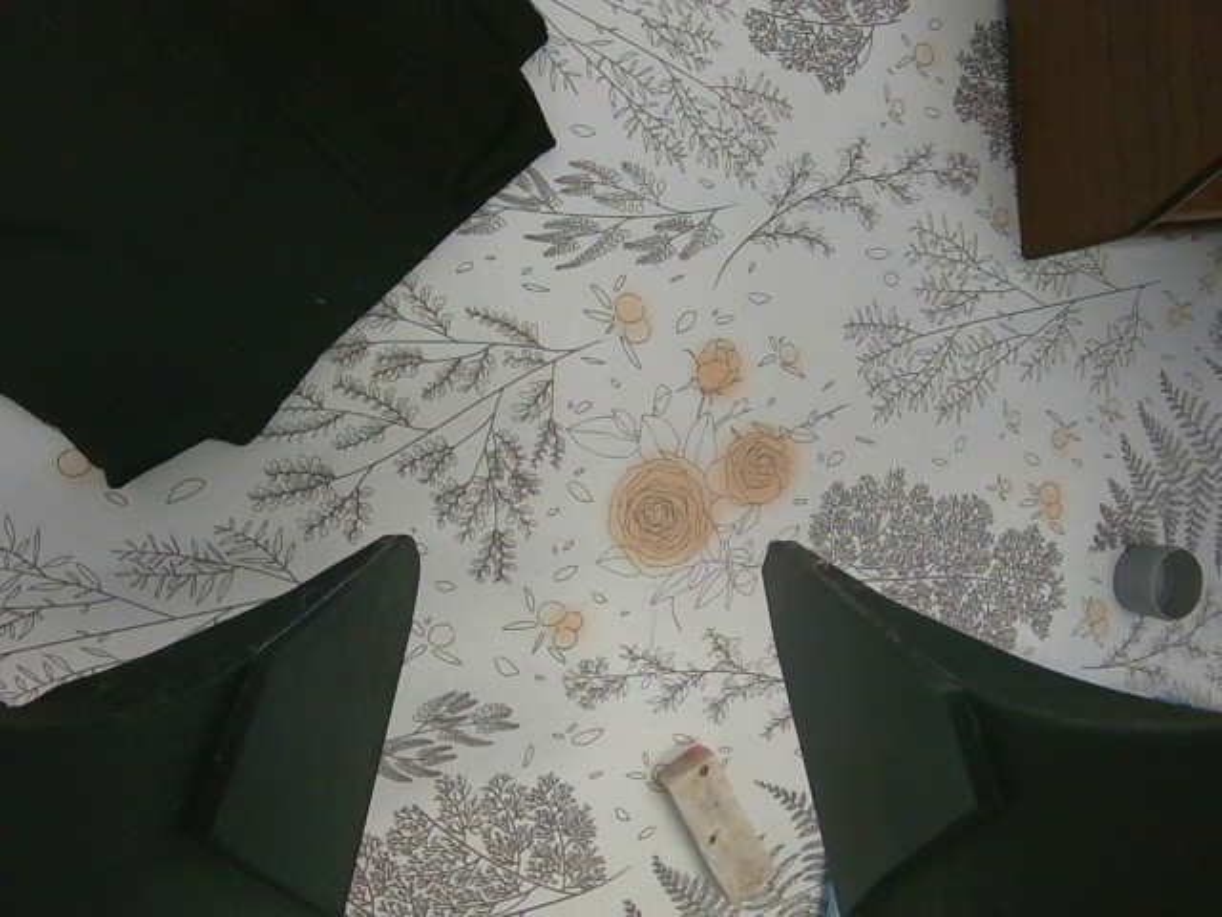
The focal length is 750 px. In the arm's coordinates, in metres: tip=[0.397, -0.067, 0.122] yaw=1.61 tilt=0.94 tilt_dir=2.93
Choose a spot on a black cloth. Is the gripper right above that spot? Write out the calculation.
Black cloth: at (251, 191)
Going straight down, the gripper lands at: (491, 527)
Gap right in the image: about -0.072 m
Gap up in the image: about 0.095 m
Image right, in the arm's axes = (cos(yaw), sin(yaw)) = (cos(1.61), sin(1.61)) = (-0.039, 0.999)
Image up, in the arm's axes = (-sin(yaw), cos(yaw)) = (-0.999, -0.039)
Move = gap right * image right + gap up * image up = -0.072 * (-0.039, 0.999) + 0.095 * (-0.999, -0.039) = (-0.092, -0.076) m
Goal = tip + move = (0.397, -0.067) + (-0.092, -0.076) = (0.305, -0.143) m
Length of the move = sqrt((-0.092)^2 + (-0.076)^2) = 0.119 m
Lined up (within 0.02 m)? 0.119 >= 0.02, so no
